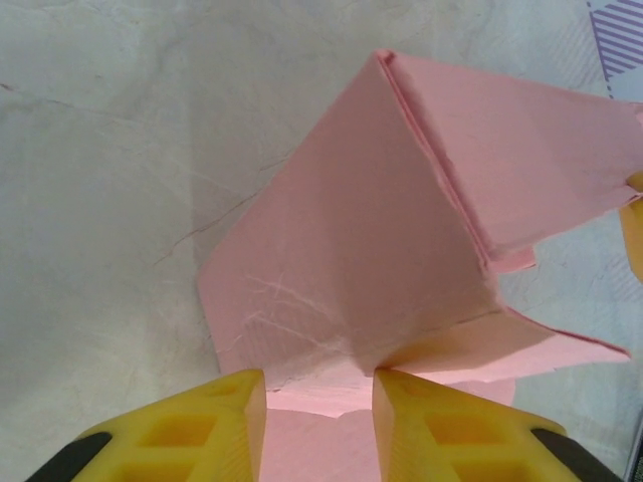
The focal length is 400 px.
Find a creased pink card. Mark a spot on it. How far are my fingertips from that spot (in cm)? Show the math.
Where the fingertips would meet: at (319, 391), depth ≈ 9.3 cm
Creased pink card: at (420, 191), depth ≈ 6.4 cm
Ahead = object depth − fingertip depth = 6.4 − 9.3 = -2.9 cm
Right of the fingertips ≈ 1.6 cm
Down from the fingertips ≈ -4.4 cm
Straight-line distance = √(ahead² + right² + down²) = √((-2.9)² + 1.6² + (-4.4)²) = 5.5 cm
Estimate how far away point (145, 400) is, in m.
0.12
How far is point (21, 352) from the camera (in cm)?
10.6
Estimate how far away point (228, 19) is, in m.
0.16
